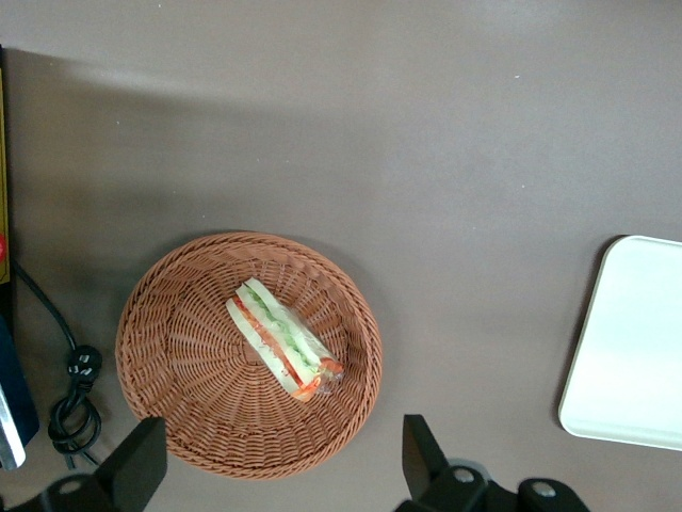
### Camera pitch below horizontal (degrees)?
Approx. 80 degrees.

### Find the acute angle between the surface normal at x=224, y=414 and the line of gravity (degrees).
Approx. 2 degrees.

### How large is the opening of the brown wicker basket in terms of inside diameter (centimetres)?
Approx. 27.4cm.

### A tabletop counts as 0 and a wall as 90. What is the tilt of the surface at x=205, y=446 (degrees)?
Approx. 53 degrees.

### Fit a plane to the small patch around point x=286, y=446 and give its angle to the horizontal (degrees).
Approx. 54 degrees.

